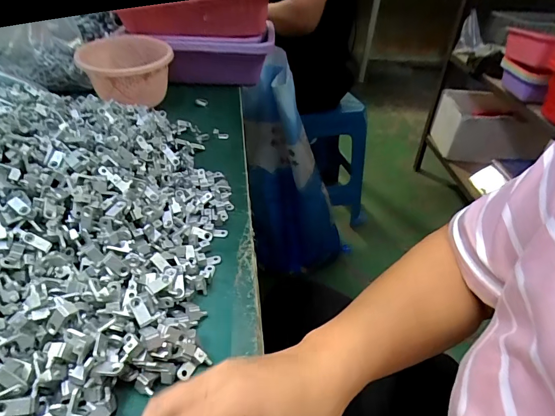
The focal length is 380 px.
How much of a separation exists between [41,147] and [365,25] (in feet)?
5.499

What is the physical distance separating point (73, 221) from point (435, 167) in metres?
1.642

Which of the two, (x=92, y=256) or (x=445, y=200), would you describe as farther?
(x=445, y=200)

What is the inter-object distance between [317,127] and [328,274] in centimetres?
50.5

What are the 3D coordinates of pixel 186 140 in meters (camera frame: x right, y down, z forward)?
(-0.135, -0.100, 0.557)

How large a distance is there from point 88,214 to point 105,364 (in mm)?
140

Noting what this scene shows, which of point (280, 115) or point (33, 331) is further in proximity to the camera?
point (280, 115)

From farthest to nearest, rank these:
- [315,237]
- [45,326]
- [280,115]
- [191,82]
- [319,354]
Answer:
[315,237]
[280,115]
[191,82]
[45,326]
[319,354]

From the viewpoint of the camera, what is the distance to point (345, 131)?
1253 millimetres

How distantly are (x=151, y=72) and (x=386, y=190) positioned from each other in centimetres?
115.0

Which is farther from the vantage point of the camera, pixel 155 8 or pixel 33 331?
pixel 155 8

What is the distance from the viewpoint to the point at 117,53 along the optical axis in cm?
66.2

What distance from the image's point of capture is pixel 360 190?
146.8 centimetres

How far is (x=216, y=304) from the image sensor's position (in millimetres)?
336

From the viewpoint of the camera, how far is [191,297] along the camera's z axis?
0.334m

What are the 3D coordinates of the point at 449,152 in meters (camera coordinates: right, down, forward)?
(0.651, -0.209, 1.422)

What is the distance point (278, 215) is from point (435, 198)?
29.61 inches

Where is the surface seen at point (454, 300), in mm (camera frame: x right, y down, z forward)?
(138, 73, 294)

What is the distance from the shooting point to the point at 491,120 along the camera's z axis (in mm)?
1351

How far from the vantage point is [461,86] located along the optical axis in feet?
4.525

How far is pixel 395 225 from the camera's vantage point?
1.481m

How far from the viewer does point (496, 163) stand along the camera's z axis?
132.1 cm

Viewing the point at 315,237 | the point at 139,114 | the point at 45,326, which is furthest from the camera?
the point at 315,237
